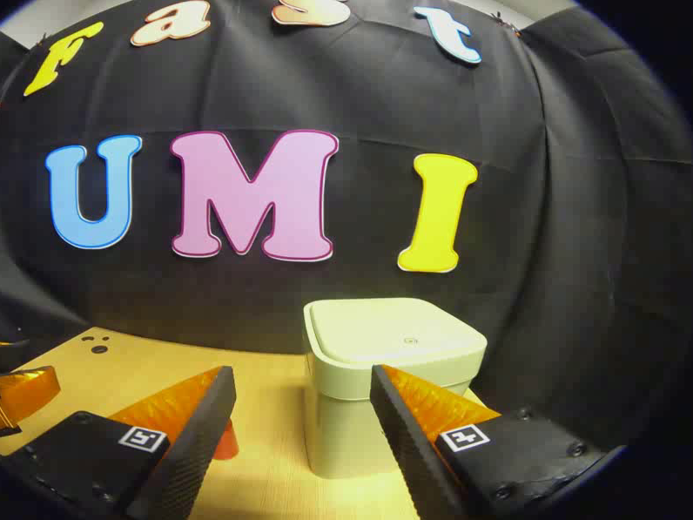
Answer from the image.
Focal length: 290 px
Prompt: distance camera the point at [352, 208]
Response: Its depth is about 56.9 cm.

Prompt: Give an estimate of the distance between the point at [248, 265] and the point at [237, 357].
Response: ~31.4 cm

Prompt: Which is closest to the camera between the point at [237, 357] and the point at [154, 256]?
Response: the point at [154, 256]

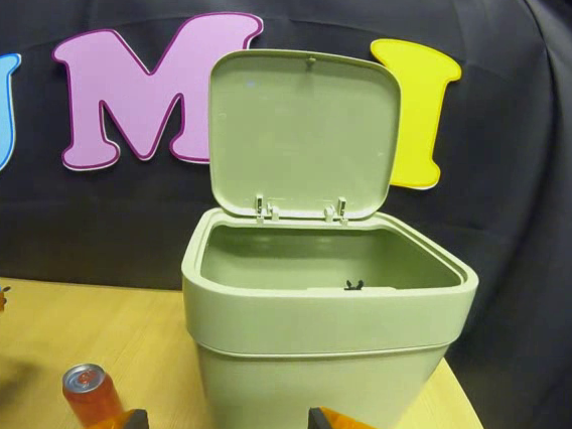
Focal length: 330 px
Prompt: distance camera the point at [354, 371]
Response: Its depth is about 17.5 cm.

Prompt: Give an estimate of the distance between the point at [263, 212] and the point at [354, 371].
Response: ~20.2 cm

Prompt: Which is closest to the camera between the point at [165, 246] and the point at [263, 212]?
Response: the point at [263, 212]

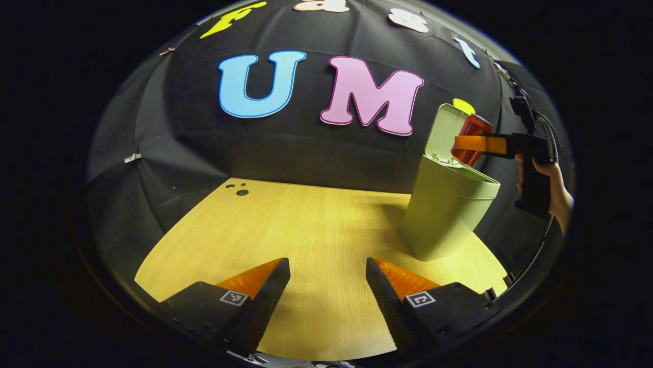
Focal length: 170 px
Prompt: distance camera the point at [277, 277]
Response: Its depth is about 11.6 cm.

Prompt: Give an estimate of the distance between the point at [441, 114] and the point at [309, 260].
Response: ~56.8 cm

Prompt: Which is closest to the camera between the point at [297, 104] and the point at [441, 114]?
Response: the point at [441, 114]

